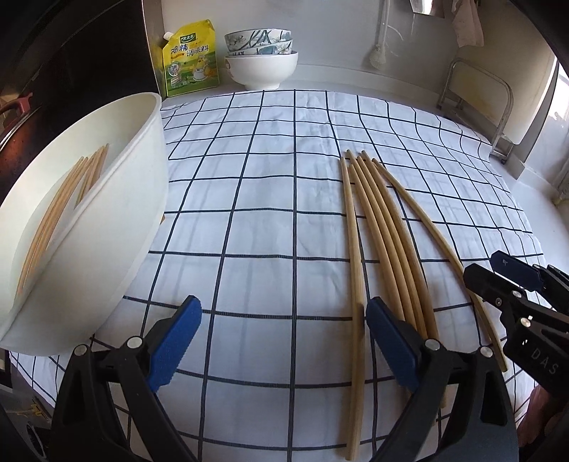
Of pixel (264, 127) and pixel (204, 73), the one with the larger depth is pixel (204, 73).
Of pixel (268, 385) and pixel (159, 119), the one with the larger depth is pixel (159, 119).
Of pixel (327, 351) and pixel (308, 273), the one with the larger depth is pixel (308, 273).
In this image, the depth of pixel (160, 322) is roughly 79 millimetres.
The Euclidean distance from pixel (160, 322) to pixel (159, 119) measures 133 millimetres.
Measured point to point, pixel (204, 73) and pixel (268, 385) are 517 millimetres apart.
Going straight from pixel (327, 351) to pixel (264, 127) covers 239 millimetres.
